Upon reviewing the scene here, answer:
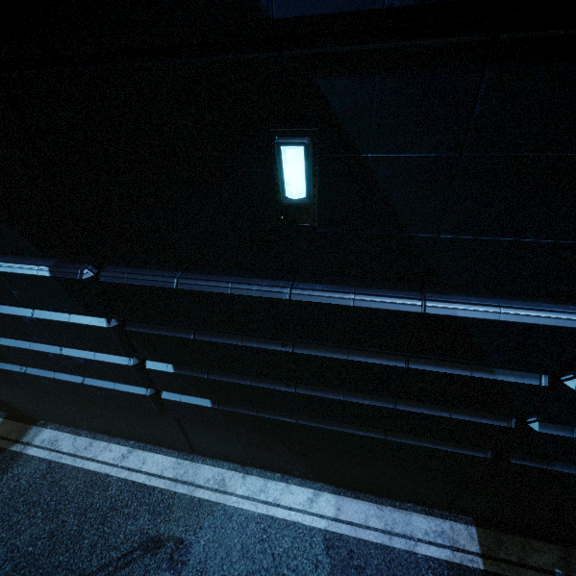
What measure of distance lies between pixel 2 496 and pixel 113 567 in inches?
144

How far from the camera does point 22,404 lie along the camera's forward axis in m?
8.35

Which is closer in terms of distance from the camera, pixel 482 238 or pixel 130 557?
pixel 482 238

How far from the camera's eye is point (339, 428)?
5237mm

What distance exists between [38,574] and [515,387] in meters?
9.52

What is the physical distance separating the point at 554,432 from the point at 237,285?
15.2 ft

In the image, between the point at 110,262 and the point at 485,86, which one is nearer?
the point at 485,86

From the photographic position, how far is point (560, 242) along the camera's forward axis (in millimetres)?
2866

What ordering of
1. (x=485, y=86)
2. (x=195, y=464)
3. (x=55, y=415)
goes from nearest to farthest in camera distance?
1. (x=485, y=86)
2. (x=195, y=464)
3. (x=55, y=415)

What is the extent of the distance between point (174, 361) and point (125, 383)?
5.41ft

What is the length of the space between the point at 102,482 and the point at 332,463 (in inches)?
227

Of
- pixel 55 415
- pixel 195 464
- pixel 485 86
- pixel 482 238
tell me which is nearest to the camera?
pixel 485 86

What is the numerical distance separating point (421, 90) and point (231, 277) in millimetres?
2705

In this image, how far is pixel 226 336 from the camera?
4.45m

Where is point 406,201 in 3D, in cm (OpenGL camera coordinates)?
(110, 80, -292)

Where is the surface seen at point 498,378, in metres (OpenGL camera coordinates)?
(2.54, -1.10, -3.76)

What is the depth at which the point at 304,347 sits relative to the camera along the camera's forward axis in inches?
166

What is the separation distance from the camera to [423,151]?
265cm

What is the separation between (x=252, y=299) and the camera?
12.5 ft

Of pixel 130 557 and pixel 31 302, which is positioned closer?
pixel 31 302

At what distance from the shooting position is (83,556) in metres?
6.36

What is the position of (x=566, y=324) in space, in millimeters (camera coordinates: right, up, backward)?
(2781, -372, -3129)

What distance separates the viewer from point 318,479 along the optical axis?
7155 millimetres
